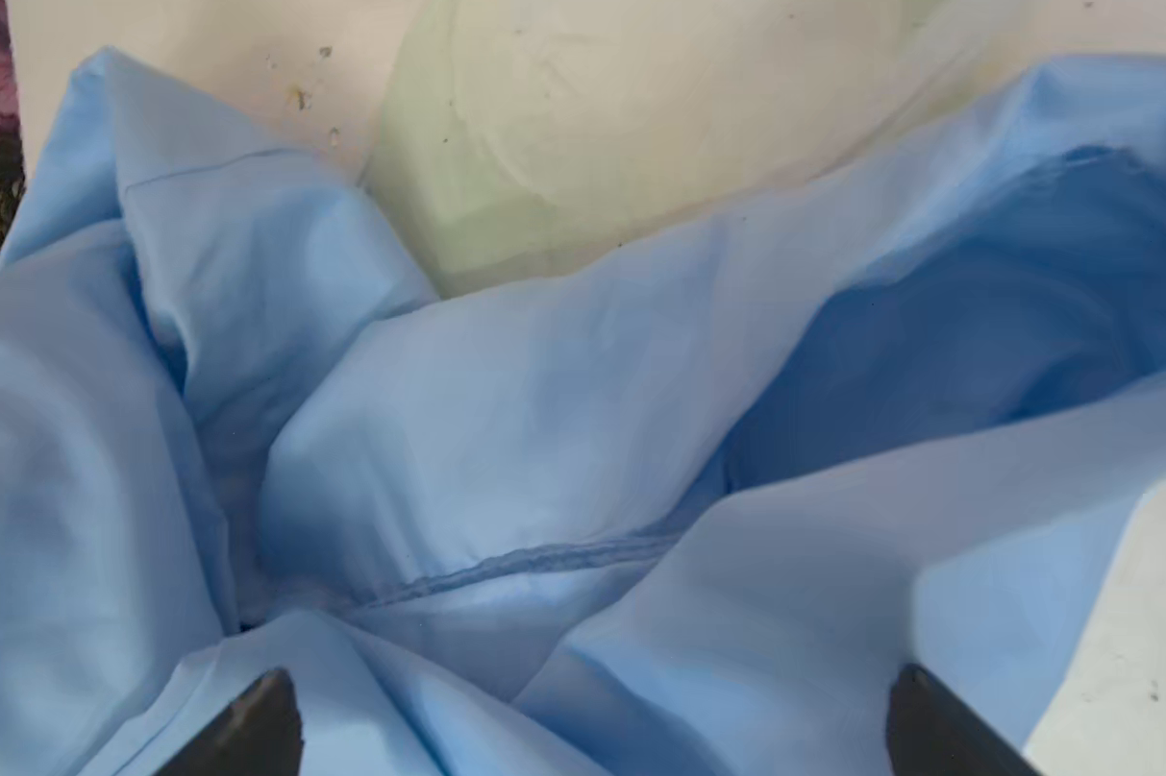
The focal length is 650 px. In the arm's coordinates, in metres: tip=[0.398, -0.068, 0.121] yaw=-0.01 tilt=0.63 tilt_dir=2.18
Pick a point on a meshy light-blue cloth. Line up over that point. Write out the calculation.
Meshy light-blue cloth: pixel (591, 524)
Spot straight below the gripper: (731, 539)
Error right in the image ≈ -0.026 m
Error up in the image ≈ 0.012 m
Image right, in the arm's axes = (cos(yaw), sin(yaw)) = (cos(-0.01), sin(-0.01)) = (1.000, -0.010)
Image up, in the arm's axes = (-sin(yaw), cos(yaw)) = (0.010, 1.000)
Move = error right · image right + error up · image up = -0.026 · (1.000, -0.010) + 0.012 · (0.010, 1.000) = (-0.026, 0.012) m
New position = tip + move = (0.398, -0.068) + (-0.026, 0.012) = (0.372, -0.056) m
Distance to move = √((-0.026)² + 0.012²) = 0.029 m
Already lined up (within 0.02 m)? 0.029 ≥ 0.02, so no
